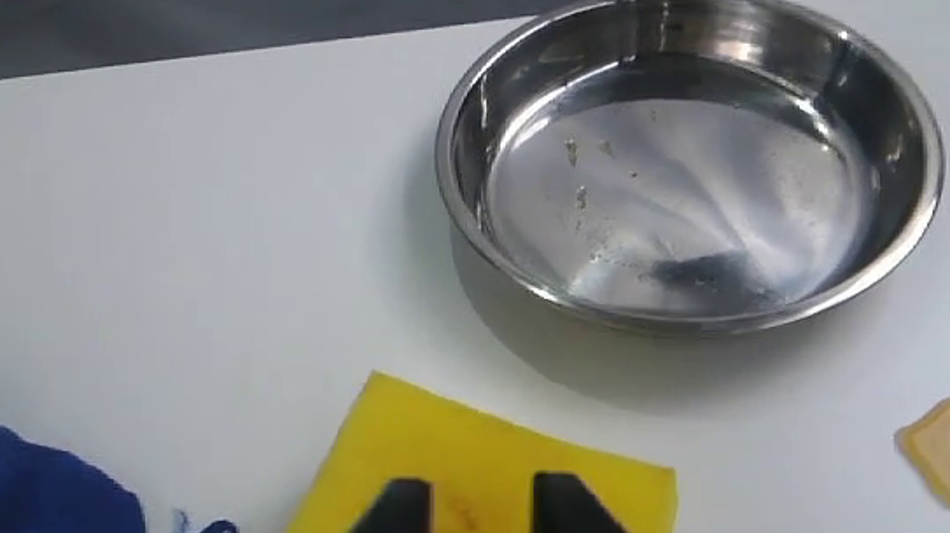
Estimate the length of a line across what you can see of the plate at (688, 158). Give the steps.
True span ≈ 23.5 cm
Edges: (436, 159), (943, 159)
Span in pixels = 943 - 436 = 507 px
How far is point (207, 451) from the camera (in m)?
0.394
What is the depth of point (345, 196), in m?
0.479
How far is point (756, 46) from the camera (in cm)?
49.0
